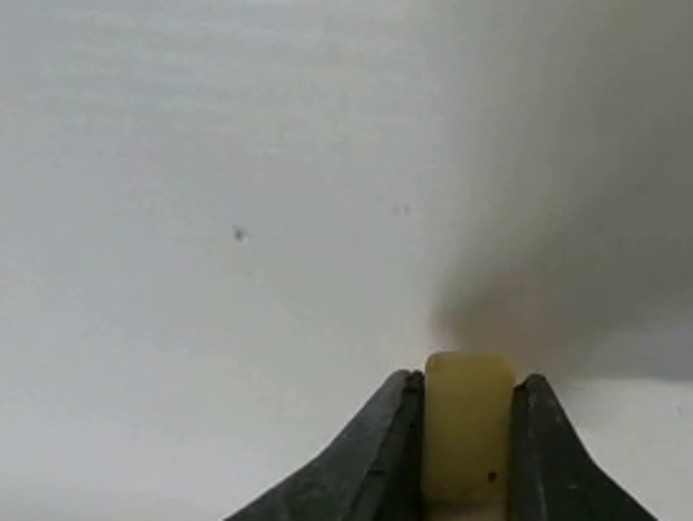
Quick sanity check: point column 99, row 469 more than 0.17 metres out from the camera? Answer: Yes
whats closer to the camera point column 517, row 410 or point column 107, row 256 Answer: Point column 517, row 410
Depth reading at point column 188, row 26? In m, please. A rough figure will do. Answer: 0.11 metres
Verify: point column 67, row 431 has smaller depth from the camera than point column 598, row 256. Answer: No
Depth of point column 542, row 213 from the viewer? In m, please. A rough figure will do. Answer: 0.13 metres
